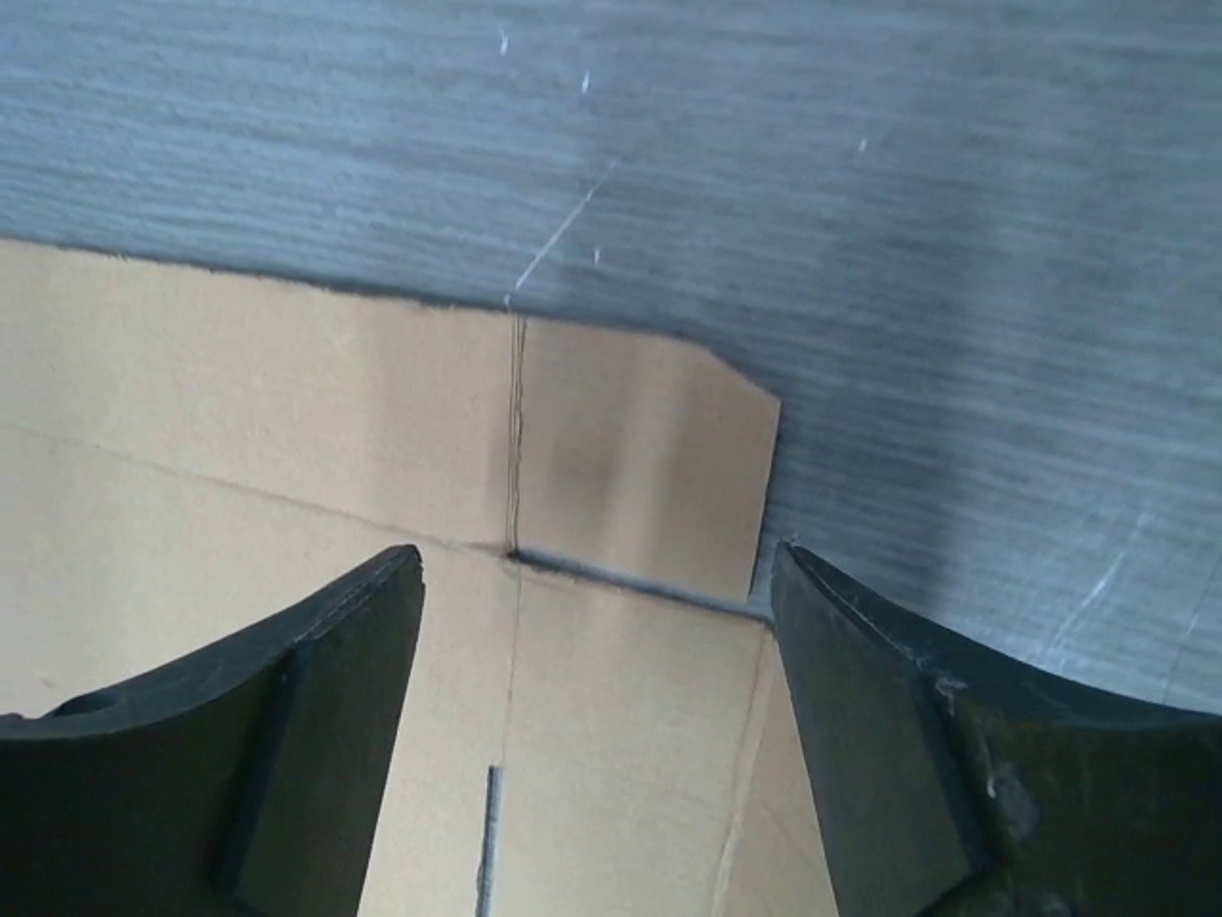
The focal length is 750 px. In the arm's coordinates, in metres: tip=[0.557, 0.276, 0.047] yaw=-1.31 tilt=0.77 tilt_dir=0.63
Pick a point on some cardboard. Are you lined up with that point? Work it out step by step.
Cardboard: at (218, 438)
Going straight down, the gripper lands at: (628, 526)
Offset right in the picture ≈ -0.121 m
Offset up in the picture ≈ 0.015 m
Picture right, in the arm's axes = (cos(yaw), sin(yaw)) = (cos(-1.31), sin(-1.31)) = (0.258, -0.966)
Picture up, in the arm's axes = (-sin(yaw), cos(yaw)) = (0.966, 0.258)
Move = offset right × picture right + offset up × picture up = -0.121 × (0.258, -0.966) + 0.015 × (0.966, 0.258) = (-0.017, 0.121) m
Target = tip + move = (0.557, 0.276) + (-0.017, 0.121) = (0.540, 0.397) m
Distance to move = √((-0.017)² + 0.121²) = 0.122 m
Lined up (within 0.02 m)? 0.122 ≥ 0.02, so no
